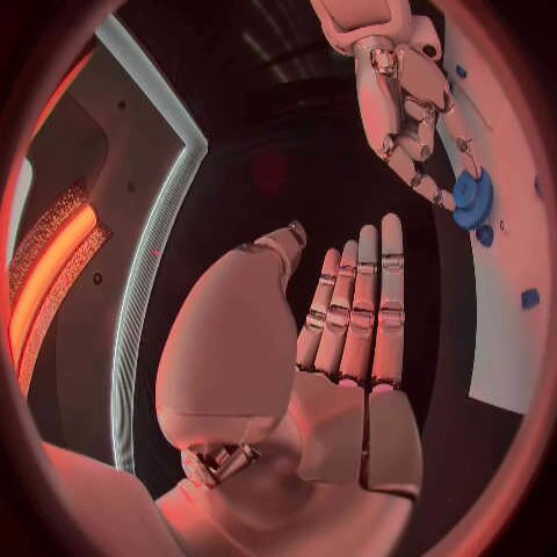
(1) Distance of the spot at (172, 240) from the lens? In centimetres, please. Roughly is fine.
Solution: The depth at the spot at (172, 240) is 109 centimetres.
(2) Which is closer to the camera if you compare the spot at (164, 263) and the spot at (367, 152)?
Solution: For the spot at (164, 263) versus the spot at (367, 152), closer to the camera is the spot at (367, 152).
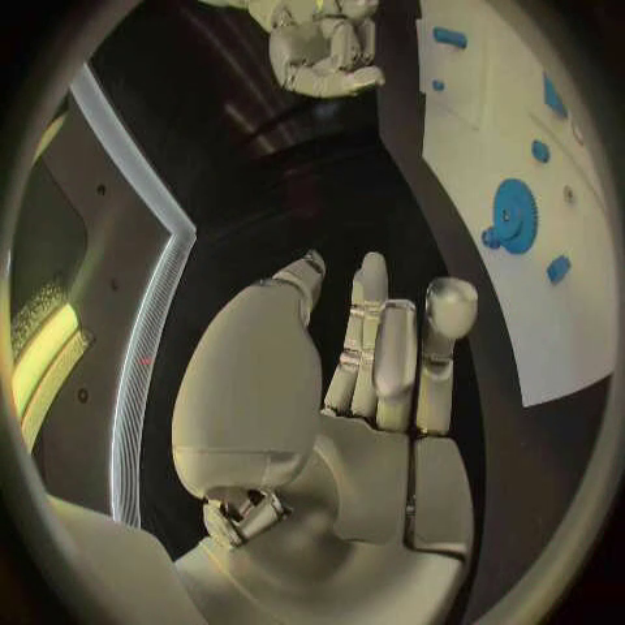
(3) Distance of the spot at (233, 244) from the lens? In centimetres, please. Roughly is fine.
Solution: The depth at the spot at (233, 244) is 111 centimetres.
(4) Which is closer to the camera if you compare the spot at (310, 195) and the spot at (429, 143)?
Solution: For the spot at (310, 195) versus the spot at (429, 143), closer to the camera is the spot at (429, 143).
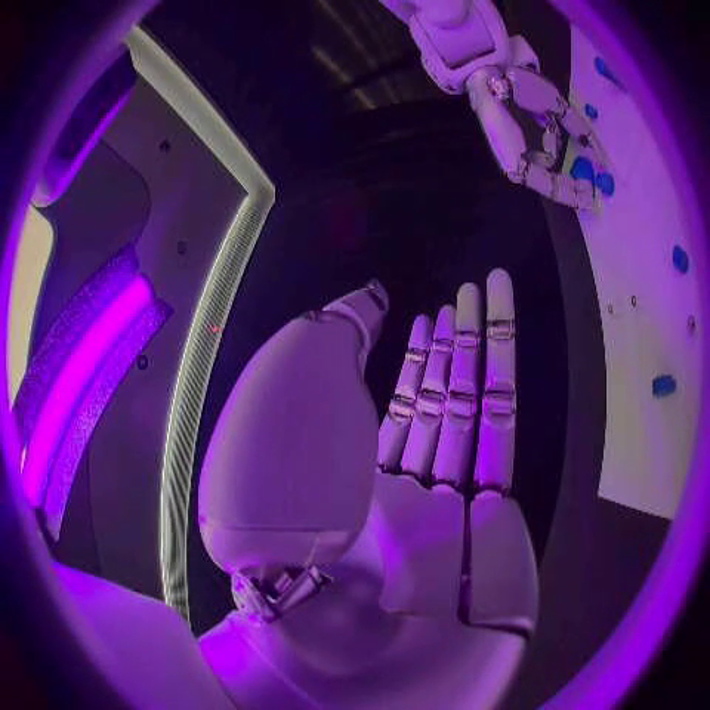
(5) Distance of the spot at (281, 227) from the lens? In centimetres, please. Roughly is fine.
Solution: The depth at the spot at (281, 227) is 121 centimetres.
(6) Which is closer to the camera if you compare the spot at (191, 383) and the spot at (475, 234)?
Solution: For the spot at (191, 383) versus the spot at (475, 234), closer to the camera is the spot at (475, 234).
